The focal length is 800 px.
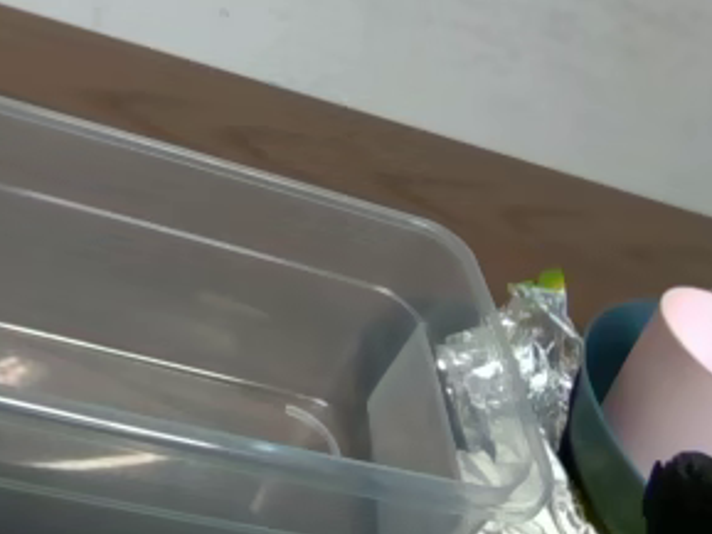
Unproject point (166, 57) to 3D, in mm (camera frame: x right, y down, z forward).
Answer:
(-141, -154, 573)

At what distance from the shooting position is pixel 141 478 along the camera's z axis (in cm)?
19.5

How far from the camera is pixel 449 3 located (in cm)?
58.3

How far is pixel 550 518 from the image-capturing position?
0.290 metres

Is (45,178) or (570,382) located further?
(570,382)

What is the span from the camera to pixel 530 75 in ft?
2.054

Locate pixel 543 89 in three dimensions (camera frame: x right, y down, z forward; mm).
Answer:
(144, -139, 635)

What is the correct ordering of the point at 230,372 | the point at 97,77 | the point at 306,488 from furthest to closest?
the point at 97,77 → the point at 230,372 → the point at 306,488

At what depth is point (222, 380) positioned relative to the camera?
13.32 inches

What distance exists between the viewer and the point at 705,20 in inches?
24.32

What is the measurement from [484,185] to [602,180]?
147 mm

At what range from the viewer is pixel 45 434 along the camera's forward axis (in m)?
0.181

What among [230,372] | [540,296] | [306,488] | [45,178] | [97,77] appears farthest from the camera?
[97,77]

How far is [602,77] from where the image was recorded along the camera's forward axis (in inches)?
25.02

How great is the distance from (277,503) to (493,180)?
445 millimetres

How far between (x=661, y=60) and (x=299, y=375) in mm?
441

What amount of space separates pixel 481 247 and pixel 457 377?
0.257 m

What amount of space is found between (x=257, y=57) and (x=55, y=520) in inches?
17.51

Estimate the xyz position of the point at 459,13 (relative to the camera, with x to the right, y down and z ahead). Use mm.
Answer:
(75, -187, 589)

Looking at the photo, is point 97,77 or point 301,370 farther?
point 97,77

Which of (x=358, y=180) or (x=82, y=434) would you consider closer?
(x=82, y=434)

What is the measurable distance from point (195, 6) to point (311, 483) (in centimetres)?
44.8

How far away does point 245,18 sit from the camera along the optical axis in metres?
0.570
